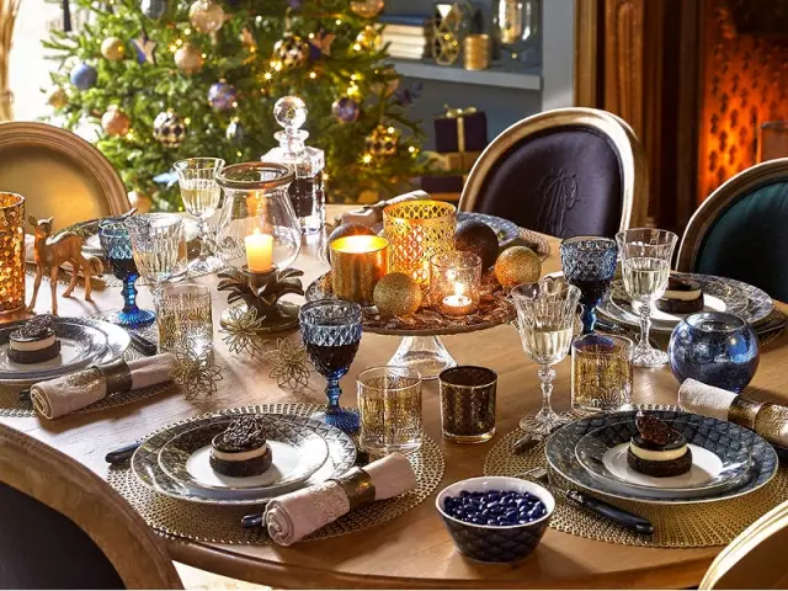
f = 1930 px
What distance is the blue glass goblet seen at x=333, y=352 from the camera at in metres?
About 2.32 metres from the camera.
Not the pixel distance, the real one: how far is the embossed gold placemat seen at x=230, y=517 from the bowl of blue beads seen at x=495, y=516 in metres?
Roughly 0.30 metres in a straight line.
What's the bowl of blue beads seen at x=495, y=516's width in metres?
My estimate is 0.11 metres.
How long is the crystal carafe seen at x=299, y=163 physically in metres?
My estimate is 0.23 metres.
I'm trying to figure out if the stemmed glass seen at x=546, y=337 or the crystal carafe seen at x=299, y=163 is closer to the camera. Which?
The stemmed glass, by the look of it.
